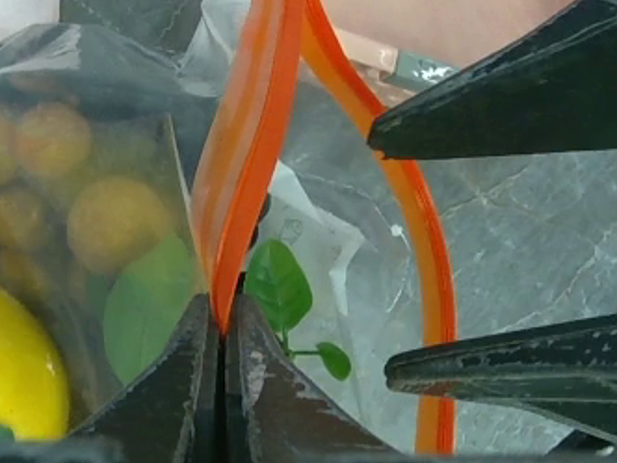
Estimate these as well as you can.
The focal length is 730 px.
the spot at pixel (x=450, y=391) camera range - 5.7 in
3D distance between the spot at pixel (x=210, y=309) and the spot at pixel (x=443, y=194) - 11.2 in
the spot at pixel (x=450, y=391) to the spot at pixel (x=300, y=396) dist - 2.4 in
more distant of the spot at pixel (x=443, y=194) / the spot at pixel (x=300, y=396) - The spot at pixel (x=443, y=194)
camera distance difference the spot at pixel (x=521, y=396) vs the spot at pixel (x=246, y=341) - 1.1 in
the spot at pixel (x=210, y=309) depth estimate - 5.2 in
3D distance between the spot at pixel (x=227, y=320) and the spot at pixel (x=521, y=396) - 2.3 in
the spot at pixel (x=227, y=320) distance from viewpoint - 5.0 in
